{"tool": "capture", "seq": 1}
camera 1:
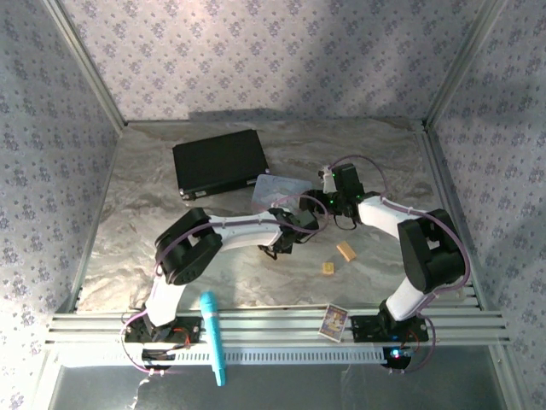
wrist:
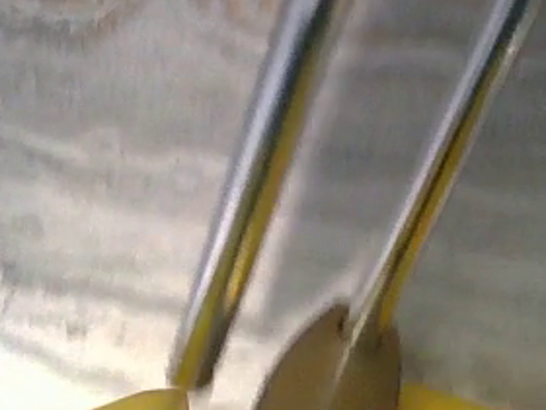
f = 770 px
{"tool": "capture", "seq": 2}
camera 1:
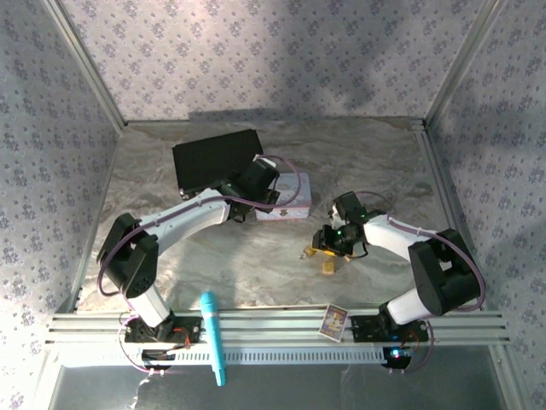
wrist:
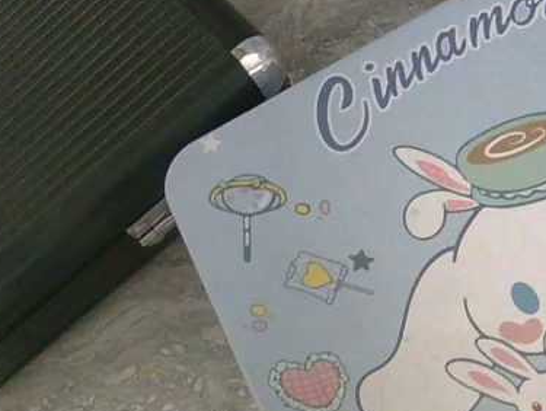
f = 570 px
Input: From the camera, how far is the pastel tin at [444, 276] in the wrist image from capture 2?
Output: 14.8 centimetres
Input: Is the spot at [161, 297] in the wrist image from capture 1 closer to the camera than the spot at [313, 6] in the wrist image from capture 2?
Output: yes
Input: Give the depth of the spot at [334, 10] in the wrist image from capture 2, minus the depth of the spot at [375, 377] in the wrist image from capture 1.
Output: 17.9 centimetres
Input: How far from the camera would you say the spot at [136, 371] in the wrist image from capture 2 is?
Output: 23.2 centimetres
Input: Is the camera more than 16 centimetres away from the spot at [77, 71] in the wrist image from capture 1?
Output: no
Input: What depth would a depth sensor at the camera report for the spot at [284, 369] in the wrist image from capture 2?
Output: 14.9 centimetres
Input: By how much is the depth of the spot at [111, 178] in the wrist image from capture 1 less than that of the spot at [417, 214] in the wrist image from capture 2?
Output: 5.5 centimetres
